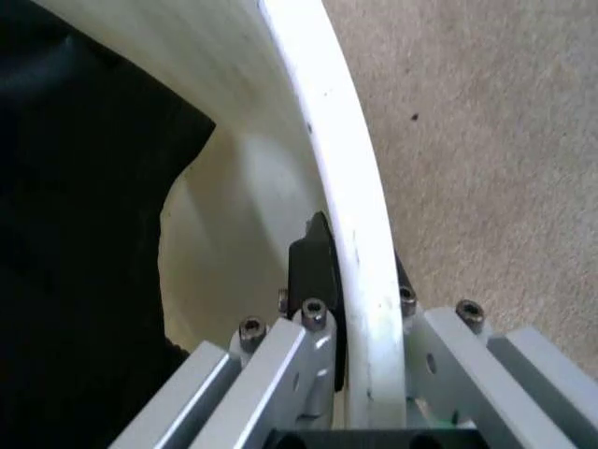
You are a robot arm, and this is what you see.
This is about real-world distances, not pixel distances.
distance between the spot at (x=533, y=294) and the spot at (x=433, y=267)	10cm.
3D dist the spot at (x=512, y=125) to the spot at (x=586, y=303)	15cm.
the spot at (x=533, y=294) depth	31cm.
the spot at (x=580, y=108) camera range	31cm.
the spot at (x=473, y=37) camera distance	34cm.
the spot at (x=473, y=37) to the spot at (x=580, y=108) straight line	12cm.
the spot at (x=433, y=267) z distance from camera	33cm.
